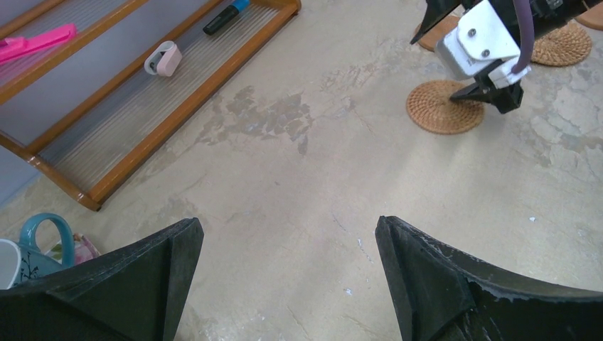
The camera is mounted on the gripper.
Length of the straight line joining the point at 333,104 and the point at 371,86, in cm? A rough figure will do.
approximately 7cm
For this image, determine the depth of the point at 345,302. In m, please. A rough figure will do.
approximately 0.31m
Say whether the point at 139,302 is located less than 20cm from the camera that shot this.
yep
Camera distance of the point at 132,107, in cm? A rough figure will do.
approximately 51cm
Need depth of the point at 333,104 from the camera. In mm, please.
approximately 449mm
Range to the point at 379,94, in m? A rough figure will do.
approximately 0.45m
